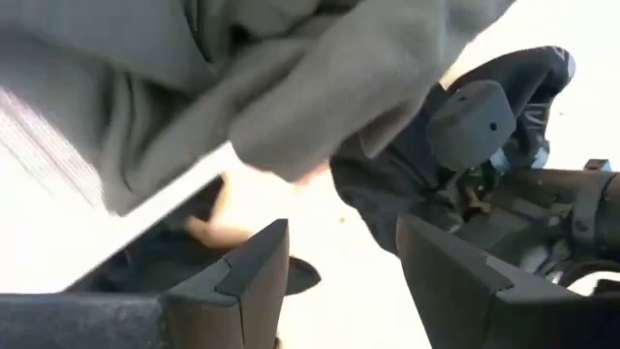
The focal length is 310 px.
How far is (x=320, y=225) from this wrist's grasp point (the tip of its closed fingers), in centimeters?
22.4

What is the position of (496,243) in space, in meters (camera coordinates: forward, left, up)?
(0.205, -0.121, -0.043)

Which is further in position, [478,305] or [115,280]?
[115,280]

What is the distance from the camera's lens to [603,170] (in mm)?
192

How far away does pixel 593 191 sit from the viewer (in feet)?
0.600

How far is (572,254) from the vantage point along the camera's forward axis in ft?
0.630

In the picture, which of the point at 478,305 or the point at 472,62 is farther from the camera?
the point at 472,62

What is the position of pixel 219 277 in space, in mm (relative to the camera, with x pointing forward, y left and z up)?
(62, 18, -20)

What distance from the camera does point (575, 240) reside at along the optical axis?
0.612 feet

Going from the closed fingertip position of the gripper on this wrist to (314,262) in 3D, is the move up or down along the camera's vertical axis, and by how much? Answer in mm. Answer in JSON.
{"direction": "down", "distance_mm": 72}

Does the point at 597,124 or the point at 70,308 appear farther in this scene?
the point at 597,124

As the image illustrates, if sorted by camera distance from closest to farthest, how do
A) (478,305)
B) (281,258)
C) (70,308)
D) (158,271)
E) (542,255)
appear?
(70,308)
(478,305)
(281,258)
(542,255)
(158,271)

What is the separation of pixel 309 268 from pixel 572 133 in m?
0.329

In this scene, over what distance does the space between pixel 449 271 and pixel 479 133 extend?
16.6 cm

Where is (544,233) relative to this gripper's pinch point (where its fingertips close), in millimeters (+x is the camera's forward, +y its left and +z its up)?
(87, -137, -16)

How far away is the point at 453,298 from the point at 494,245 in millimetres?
162

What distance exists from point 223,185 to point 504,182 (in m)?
0.247

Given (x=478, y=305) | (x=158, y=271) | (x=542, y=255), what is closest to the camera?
(x=478, y=305)

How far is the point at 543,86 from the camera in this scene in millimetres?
302

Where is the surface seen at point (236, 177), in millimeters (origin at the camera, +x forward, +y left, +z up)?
(317, 76, 0)

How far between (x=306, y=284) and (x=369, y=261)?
0.239 ft

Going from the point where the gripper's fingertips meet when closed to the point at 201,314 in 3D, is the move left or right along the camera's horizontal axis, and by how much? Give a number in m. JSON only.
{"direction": "left", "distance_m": 0.025}

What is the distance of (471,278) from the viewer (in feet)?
0.208

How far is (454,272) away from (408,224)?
2.7cm

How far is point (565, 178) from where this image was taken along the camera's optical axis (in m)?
0.199

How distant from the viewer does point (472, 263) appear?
6.9 cm

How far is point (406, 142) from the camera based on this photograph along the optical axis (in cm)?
27.4
